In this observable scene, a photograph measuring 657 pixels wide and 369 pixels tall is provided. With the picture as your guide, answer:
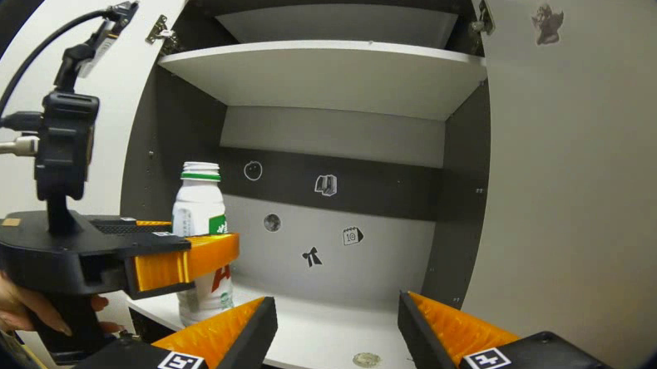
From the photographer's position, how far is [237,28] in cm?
46.6

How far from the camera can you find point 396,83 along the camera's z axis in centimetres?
35.1

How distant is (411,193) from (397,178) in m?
0.042

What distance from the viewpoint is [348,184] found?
50.2 cm

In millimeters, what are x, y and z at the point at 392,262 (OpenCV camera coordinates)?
(124, 171, 483)

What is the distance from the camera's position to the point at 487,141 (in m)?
0.269

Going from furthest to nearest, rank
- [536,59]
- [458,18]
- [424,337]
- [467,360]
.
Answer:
[458,18] > [536,59] > [424,337] > [467,360]

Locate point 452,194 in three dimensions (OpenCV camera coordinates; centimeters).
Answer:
(19.9, 1.8, 39.2)

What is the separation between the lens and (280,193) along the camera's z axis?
52.5 centimetres

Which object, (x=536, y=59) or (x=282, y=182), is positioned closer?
(x=536, y=59)

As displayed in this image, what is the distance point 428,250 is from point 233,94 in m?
0.522

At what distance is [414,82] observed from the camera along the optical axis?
0.338 meters

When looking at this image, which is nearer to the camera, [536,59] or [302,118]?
[536,59]

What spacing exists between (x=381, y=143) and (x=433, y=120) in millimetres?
120

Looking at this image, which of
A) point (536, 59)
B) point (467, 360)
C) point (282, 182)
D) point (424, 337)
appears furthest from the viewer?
point (282, 182)

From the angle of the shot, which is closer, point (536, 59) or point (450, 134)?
point (536, 59)

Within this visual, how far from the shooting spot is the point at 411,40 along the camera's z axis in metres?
0.448

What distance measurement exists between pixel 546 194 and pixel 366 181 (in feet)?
1.214

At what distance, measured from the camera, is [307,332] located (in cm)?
34.9

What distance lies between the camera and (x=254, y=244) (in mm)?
532

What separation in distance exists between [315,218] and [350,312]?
21.8 centimetres

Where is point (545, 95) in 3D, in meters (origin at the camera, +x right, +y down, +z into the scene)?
(0.156, -0.072, 0.133)

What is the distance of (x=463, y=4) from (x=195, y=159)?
1.915 ft
